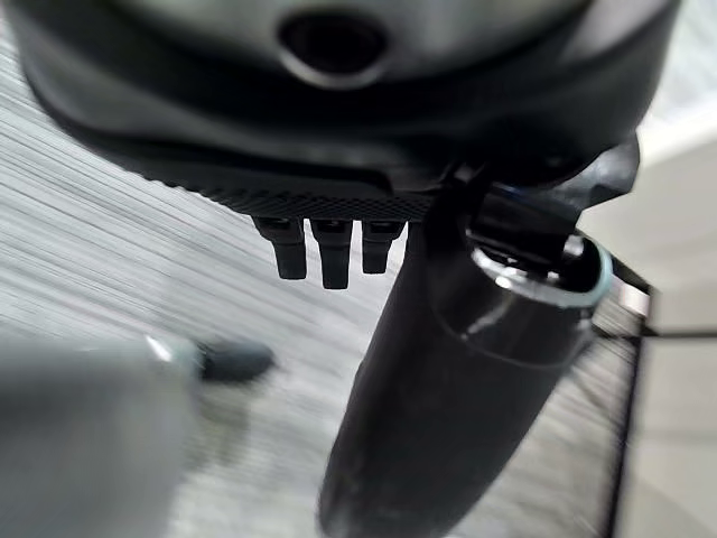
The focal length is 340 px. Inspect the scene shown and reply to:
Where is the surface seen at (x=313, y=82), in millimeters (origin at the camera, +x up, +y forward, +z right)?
(29, 49, -9)

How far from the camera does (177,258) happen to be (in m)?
0.517

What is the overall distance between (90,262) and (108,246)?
32 mm

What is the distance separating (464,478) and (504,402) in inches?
1.14

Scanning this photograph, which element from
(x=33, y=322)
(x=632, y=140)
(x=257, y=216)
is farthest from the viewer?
(x=33, y=322)

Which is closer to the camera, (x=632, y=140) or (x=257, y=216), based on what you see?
(x=632, y=140)

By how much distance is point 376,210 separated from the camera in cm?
8.3

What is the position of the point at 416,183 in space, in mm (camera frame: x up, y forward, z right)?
(20, 70, 8)

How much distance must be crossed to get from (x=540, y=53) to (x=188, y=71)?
4.7cm

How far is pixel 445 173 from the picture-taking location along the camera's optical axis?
67mm

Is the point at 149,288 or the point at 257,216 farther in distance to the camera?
the point at 149,288

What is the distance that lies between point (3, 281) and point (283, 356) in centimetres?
38.0

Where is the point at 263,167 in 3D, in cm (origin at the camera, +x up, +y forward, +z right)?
(2.2, 6.5, -2.1)

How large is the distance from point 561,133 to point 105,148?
7.9cm

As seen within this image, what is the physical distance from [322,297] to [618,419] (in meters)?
0.750

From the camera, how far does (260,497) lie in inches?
20.36

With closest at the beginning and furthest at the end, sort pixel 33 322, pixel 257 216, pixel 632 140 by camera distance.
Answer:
pixel 632 140, pixel 257 216, pixel 33 322

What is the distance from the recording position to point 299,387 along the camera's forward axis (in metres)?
0.557

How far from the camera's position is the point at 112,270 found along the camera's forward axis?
1.594 feet

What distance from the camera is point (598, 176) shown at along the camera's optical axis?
6.9 centimetres

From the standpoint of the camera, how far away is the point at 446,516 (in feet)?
0.330

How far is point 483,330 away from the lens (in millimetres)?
71

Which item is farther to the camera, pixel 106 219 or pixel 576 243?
pixel 106 219
